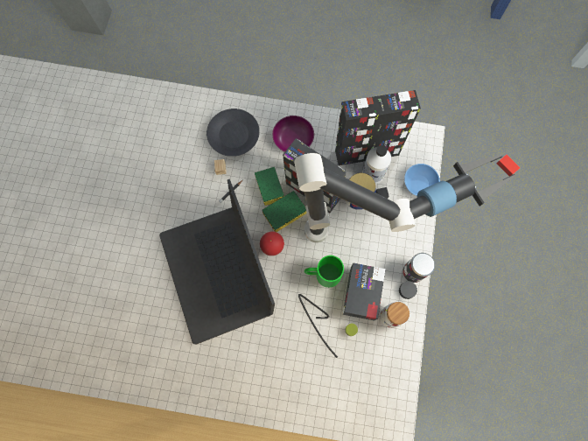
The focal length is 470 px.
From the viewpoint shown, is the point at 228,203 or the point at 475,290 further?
the point at 475,290

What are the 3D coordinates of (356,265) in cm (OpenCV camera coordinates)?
(17.6, 12.7, 131.5)

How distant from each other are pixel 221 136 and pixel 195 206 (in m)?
0.24

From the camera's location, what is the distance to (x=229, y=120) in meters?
1.53

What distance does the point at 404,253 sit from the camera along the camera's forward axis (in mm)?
1396

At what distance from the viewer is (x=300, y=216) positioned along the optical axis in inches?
56.11

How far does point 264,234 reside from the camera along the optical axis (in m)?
1.37

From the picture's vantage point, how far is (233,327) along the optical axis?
4.386 ft

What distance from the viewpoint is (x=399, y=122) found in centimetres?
125.5

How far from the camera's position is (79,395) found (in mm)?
1304

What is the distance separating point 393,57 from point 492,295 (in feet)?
4.61

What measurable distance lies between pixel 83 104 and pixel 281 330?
96.8cm

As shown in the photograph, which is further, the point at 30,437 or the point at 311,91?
the point at 311,91

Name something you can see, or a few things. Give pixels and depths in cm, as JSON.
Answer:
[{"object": "bottle", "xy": [377, 163], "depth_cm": 133.1}, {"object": "cap", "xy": [408, 290], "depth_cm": 133.9}, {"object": "can", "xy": [418, 267], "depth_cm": 126.0}]

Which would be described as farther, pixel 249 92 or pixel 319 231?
pixel 249 92

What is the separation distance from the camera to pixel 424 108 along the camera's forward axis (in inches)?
100.06

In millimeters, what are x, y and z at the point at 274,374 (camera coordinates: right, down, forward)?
(-54, 429, 1309)

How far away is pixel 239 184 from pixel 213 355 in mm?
511
